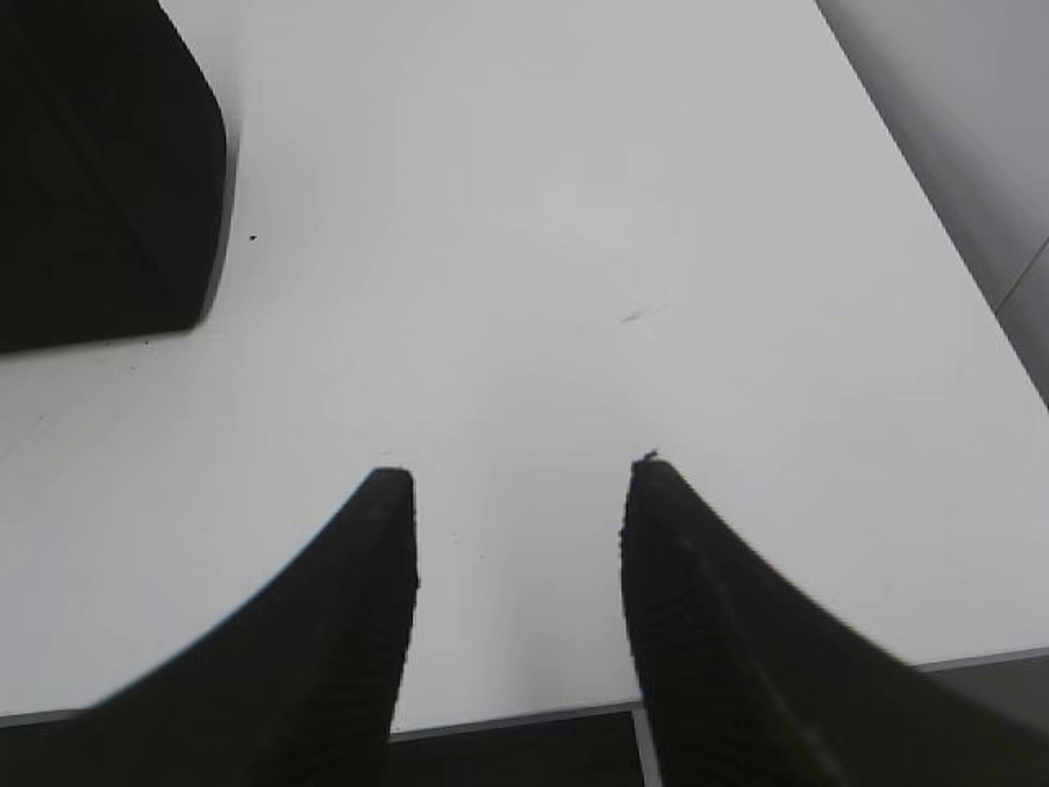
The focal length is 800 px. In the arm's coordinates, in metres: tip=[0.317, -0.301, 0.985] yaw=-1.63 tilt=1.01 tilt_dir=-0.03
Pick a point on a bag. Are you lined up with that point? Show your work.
Bag: at (99, 164)
Where the gripper would land if lowered vertically: (545, 755)
Offset right in the image ≈ -0.150 m
Offset up in the image ≈ 0.174 m
Image right, in the arm's axes = (cos(yaw), sin(yaw)) = (cos(-1.63), sin(-1.63)) = (-0.059, -0.998)
Image up, in the arm's axes = (-sin(yaw), cos(yaw)) = (0.998, -0.059)
Move = offset right · image right + offset up · image up = -0.150 · (-0.059, -0.998) + 0.174 · (0.998, -0.059) = (0.183, 0.139) m
Goal = tip + move = (0.317, -0.301) + (0.183, 0.139) = (0.500, -0.162) m
Length of the move = √(0.183² + 0.139²) = 0.230 m
Lined up (within 0.02 m)? 0.230 ≥ 0.02, so no
